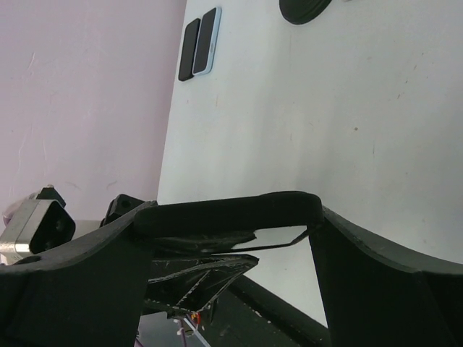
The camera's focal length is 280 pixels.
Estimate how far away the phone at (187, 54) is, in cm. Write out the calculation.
Actual size ≈ 15.4 cm
Edge pixels: (184, 80), (192, 20)
Size in the image = sqrt((192 - 184)^2 + (80 - 20)^2) = 61 px
Distance from the camera = focal length * actual size / size in the image = 280 * 15.4 / 61 = 70.7 cm
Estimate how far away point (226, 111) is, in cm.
57.5
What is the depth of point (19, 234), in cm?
18.7
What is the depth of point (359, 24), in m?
0.353
